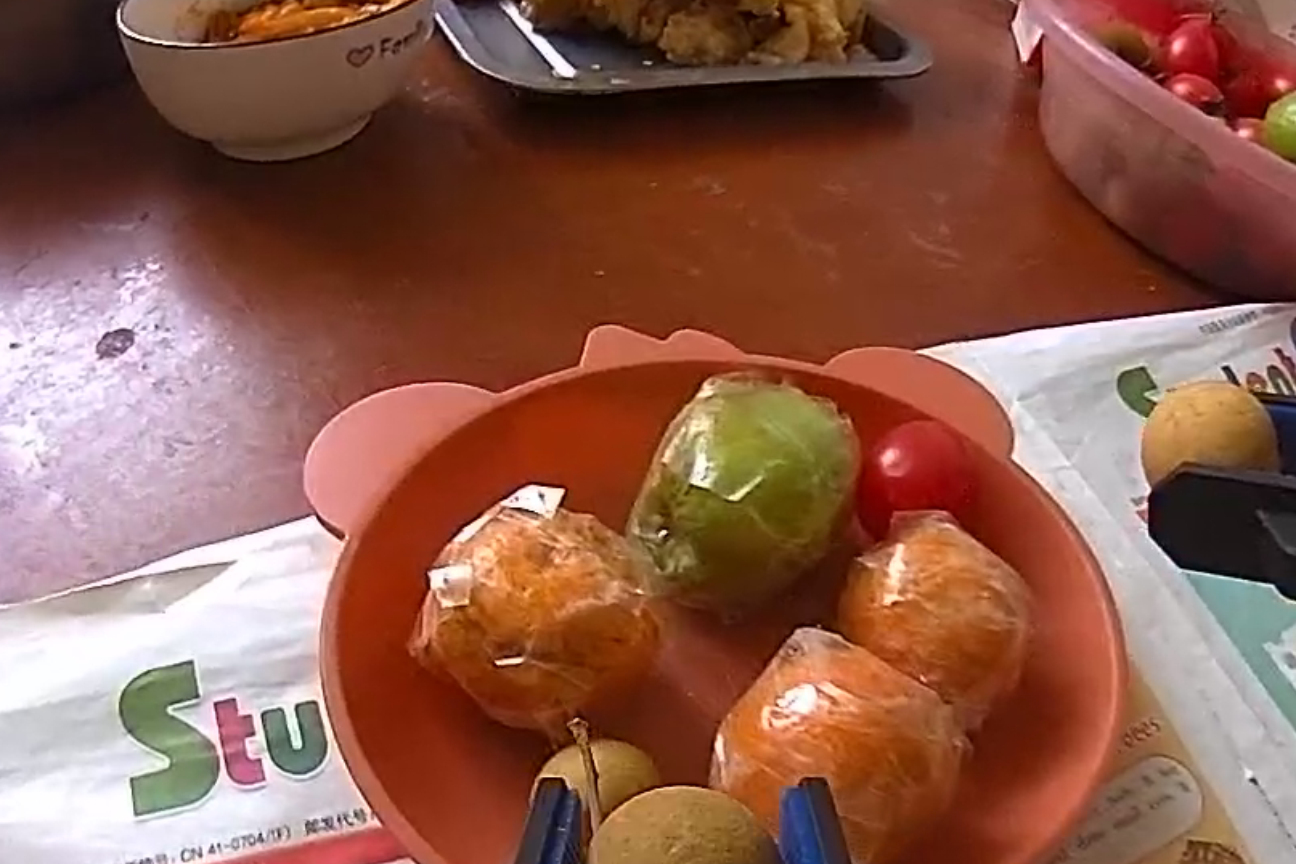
[request] Which image direction, left or right, takes a centred tool toward the orange plate seen at (418, 742)?
[reply] left
[request] Which edge of the photo, left or right, is the orange plate seen at (418, 742) nearer to?
[reply] left
